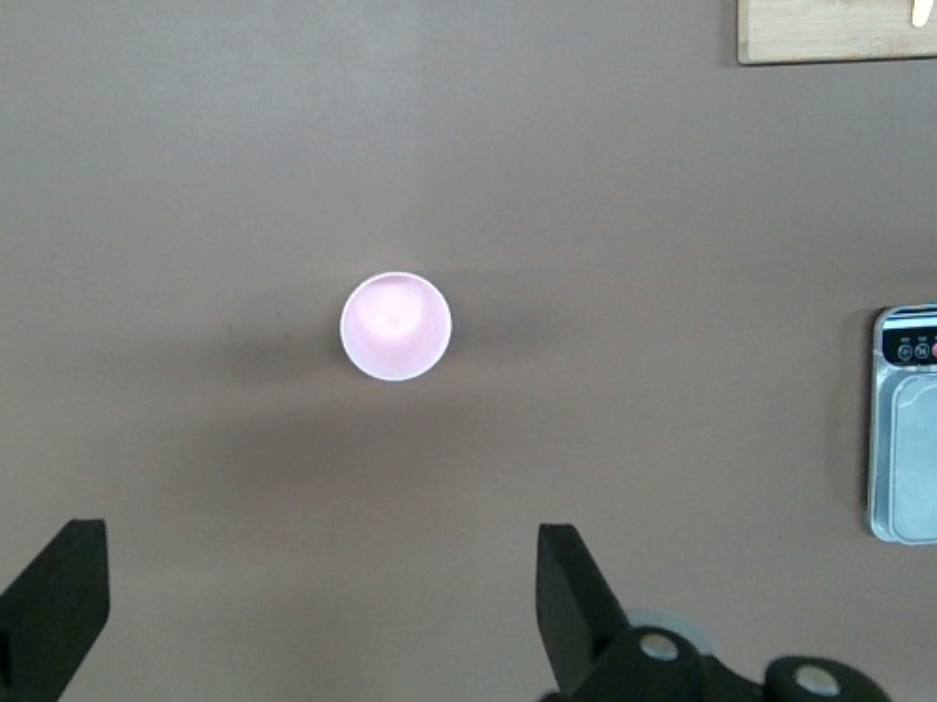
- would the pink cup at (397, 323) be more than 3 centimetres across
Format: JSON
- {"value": true}
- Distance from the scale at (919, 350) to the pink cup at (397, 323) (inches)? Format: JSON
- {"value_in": 16.9}
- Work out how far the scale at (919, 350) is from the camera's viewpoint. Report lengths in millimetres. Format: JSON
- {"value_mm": 588}
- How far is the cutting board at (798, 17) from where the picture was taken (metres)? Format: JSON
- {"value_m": 0.563}
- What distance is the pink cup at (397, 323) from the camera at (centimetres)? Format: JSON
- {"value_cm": 56.6}
